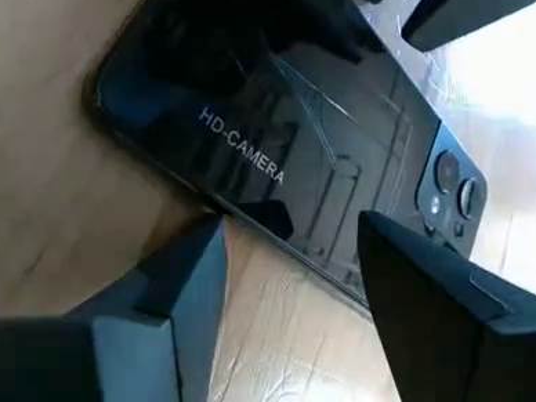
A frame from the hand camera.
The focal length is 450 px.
> Would moving the gripper 2.2 centimeters in its pointing direction leave it still before the black phone at <274, 167>? Write 1 for yes and 0 for no.
0
> what's the in-plane offset to the black phone at <274, 167> from the tool tip's line
Reply in plain English.
Just 0.6 centimeters left and 1.3 centimeters up.
